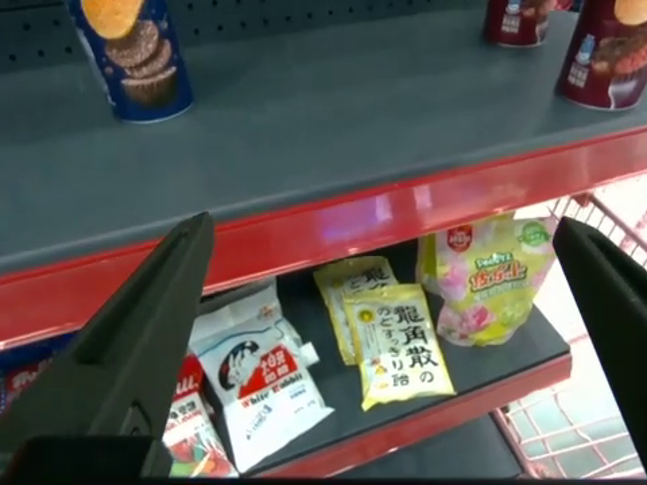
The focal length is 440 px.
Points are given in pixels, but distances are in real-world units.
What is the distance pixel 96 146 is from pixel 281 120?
5.49 inches

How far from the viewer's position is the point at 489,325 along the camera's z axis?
24.83 inches

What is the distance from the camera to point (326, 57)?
44.5cm

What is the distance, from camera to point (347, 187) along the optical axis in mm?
285

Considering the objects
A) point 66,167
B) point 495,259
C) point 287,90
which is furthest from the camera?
point 495,259

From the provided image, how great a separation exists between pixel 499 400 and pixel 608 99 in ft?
1.51

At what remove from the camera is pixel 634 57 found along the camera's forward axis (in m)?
0.31

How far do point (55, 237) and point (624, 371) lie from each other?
0.927 ft

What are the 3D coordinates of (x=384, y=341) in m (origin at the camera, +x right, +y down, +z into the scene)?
(0.091, 0.146, 0.645)

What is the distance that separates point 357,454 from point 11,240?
0.49 metres

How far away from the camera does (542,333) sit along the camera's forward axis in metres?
0.67

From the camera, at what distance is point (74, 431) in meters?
0.07

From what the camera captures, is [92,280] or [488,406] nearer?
[92,280]

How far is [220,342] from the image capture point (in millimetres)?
628

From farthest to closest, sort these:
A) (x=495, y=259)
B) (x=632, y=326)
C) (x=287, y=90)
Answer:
1. (x=495, y=259)
2. (x=287, y=90)
3. (x=632, y=326)

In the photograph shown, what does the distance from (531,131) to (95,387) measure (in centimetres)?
32.8

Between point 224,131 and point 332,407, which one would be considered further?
point 332,407

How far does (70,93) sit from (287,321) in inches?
16.77

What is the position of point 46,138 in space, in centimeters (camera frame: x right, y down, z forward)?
(-21.5, -8.1, 36.0)

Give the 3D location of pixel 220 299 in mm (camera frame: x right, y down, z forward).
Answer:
(-155, 87, 682)

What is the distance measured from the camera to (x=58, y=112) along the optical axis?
1.289 ft

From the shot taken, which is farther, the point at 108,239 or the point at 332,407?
the point at 332,407

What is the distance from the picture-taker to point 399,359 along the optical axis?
0.63 m
